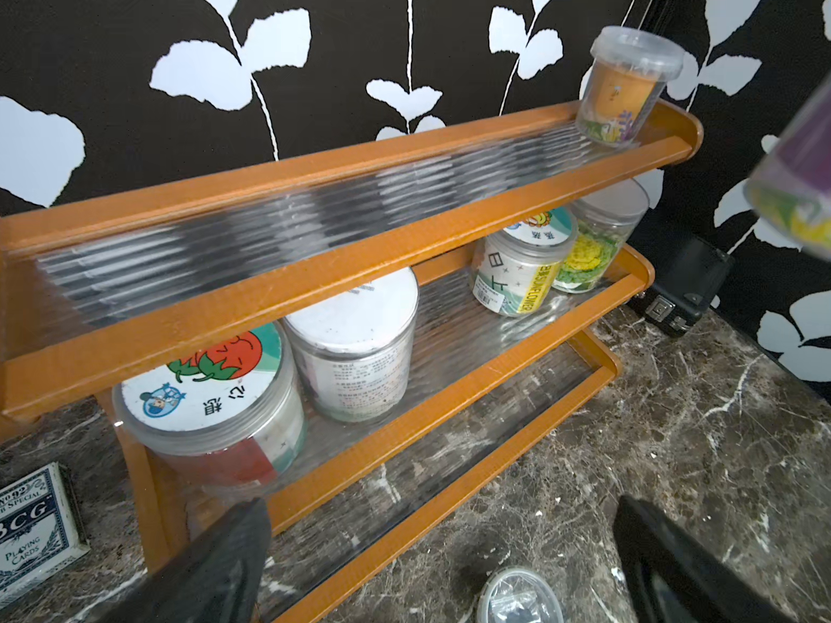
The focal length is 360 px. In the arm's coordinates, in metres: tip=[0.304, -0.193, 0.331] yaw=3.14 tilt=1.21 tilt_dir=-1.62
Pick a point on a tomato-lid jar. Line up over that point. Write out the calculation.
Tomato-lid jar: pixel (214, 411)
Spot straight below the gripper: (396, 619)
Error right in the picture ≈ -0.104 m
Error up in the picture ≈ 0.059 m
Picture right, in the arm's axes = (cos(yaw), sin(yaw)) = (cos(3.14), sin(3.14)) = (-1.000, 0.002)
Picture up, in the arm's axes = (-sin(yaw), cos(yaw)) = (-0.002, -1.000)
Move = error right * picture right + error up * picture up = -0.104 * (-1.000, 0.002) + 0.059 * (-0.002, -1.000) = (0.104, -0.059) m
Target = tip + move = (0.304, -0.193) + (0.104, -0.059) = (0.408, -0.252) m
Length of the move = sqrt(0.104^2 + (-0.059)^2) = 0.120 m
Already lined up (within 0.02 m)? 0.120 >= 0.02, so no
